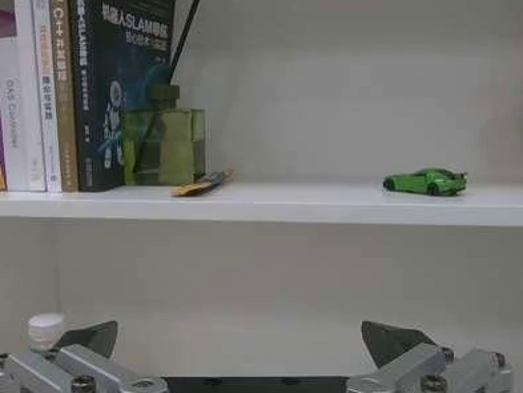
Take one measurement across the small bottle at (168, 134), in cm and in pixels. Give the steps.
True size ≈ 9.6 cm
Edge pixels: (123, 134), (204, 134)
Apparent size = 204 − 123 = 81 px
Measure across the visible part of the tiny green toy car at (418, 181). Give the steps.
True size ≈ 7.8 cm
Edge pixels: (383, 181), (465, 181)
Apparent size = 465 − 383 = 82 px
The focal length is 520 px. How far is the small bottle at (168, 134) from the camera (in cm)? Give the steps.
Distance = focal length × true size / apparent size = 520 × 9.6 / 81 = 61.6 cm
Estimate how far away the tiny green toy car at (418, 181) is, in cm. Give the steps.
Distance = focal length × true size / apparent size = 520 × 7.8 / 82 = 49.5 cm
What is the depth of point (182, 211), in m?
0.50
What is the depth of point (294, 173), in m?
0.71
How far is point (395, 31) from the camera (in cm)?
65.4
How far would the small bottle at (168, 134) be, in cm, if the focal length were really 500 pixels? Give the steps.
Distance = focal length × true size / apparent size = 500 × 9.6 / 81 = 59.3 cm
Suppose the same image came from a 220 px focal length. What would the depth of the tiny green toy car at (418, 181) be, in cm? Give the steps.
Distance = focal length × true size / apparent size = 220 × 7.8 / 82 = 20.9 cm
